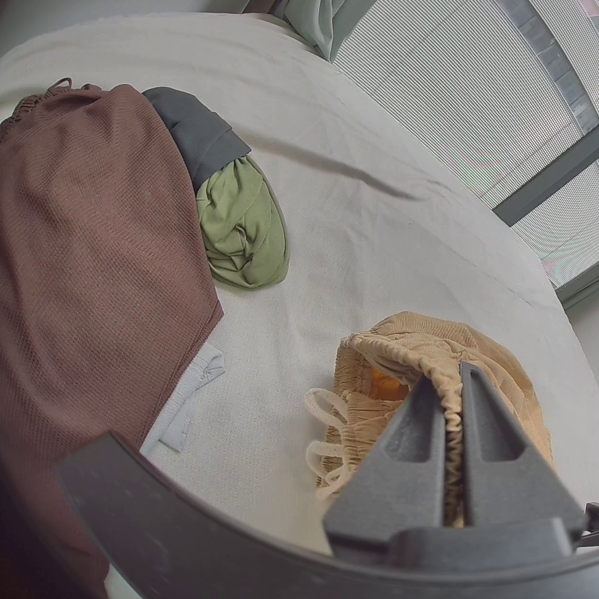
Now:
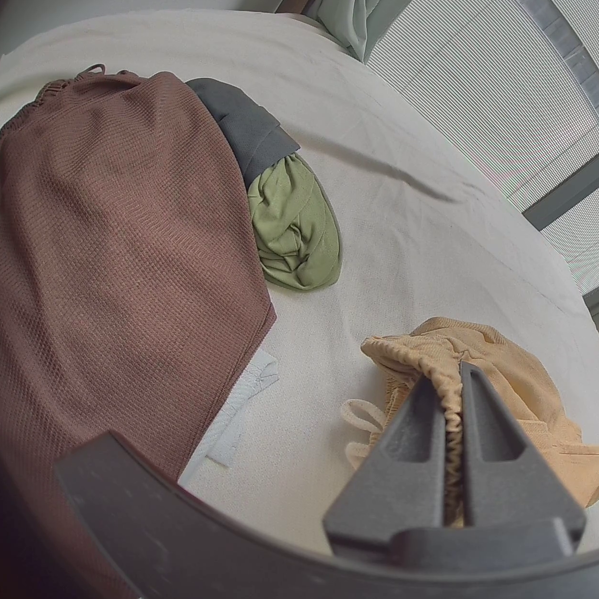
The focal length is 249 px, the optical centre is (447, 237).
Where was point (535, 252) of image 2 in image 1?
[503, 247]
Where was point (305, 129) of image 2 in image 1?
[260, 131]
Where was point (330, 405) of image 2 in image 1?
[277, 396]
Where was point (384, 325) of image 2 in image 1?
[332, 321]
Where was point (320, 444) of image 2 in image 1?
[265, 434]
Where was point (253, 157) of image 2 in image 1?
[202, 162]
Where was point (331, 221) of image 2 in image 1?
[278, 222]
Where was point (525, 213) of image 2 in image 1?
[495, 209]
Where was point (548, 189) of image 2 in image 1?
[518, 185]
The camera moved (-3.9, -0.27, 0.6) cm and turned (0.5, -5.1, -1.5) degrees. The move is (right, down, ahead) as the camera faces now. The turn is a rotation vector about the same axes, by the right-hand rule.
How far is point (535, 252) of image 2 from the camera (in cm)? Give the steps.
Same point in image 1: (503, 247)
Lens distortion: small
Without the rotation = (503, 247) rotated by (-0.5, 5.1, 1.5) degrees = (527, 251)
Parallax in x = 527 - 535 = -8 px, too small to triangulate
Depth by eye ≈ 103.5 cm
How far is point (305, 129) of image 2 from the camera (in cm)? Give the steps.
Same point in image 1: (260, 131)
Lens distortion: too large to triangulate
Depth by eye ≈ 32.4 cm
